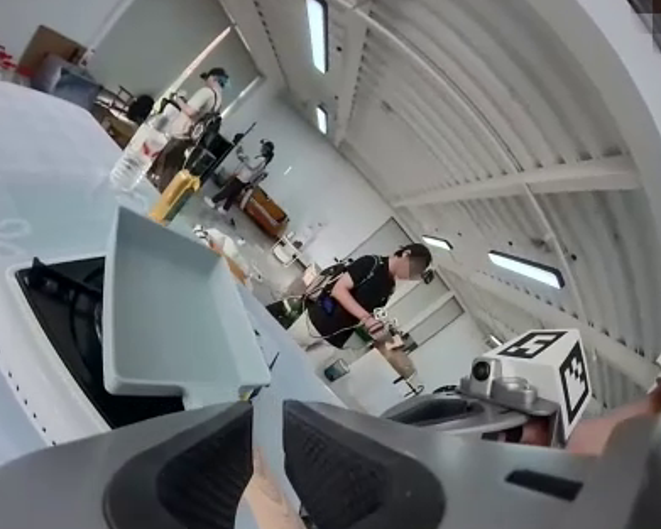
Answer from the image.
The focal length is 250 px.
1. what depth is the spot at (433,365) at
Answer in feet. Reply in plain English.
The distance from the camera to the spot at (433,365) comes out to 17.7 feet.
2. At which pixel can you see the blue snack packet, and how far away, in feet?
I can't tell, because I don't see any blue snack packet.
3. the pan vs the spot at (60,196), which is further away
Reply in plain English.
Depth comparison of the pan and the spot at (60,196): the farther is the spot at (60,196).
